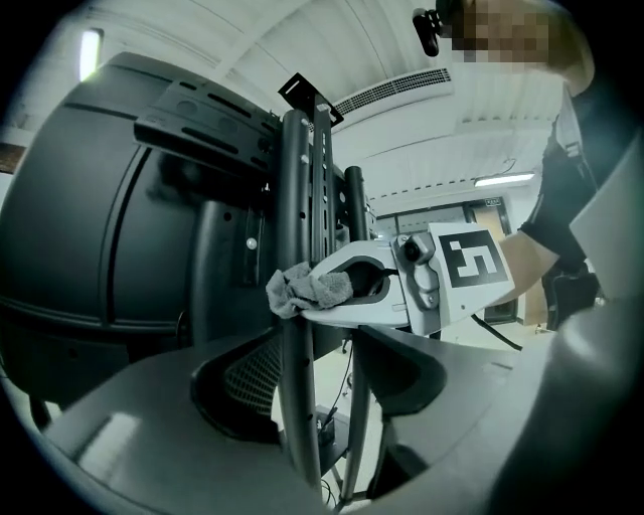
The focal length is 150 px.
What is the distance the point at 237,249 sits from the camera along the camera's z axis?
8.57 inches

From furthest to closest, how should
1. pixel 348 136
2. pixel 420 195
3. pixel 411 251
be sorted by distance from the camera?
pixel 420 195, pixel 348 136, pixel 411 251

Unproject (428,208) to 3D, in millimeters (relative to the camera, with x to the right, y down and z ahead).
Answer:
(2515, -1069, 3078)

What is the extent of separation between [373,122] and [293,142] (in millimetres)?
1547

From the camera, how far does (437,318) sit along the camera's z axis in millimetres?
110

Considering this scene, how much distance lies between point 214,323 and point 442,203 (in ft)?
13.402

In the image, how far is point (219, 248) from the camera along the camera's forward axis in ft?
0.653

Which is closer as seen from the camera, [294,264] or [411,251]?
[411,251]

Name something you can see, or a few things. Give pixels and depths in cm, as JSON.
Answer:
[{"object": "TV stand", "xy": [320, 182], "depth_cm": 30.8}]

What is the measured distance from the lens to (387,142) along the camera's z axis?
4.560 ft

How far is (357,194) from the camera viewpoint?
366 millimetres

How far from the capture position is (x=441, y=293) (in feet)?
0.349

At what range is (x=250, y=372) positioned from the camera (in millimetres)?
57

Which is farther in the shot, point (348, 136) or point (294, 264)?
point (348, 136)

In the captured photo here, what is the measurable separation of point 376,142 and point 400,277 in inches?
73.69

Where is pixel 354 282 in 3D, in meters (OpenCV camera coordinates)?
(0.039, 0.033, 0.176)

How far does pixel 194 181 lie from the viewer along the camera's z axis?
0.576ft

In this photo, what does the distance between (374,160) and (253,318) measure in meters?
2.133
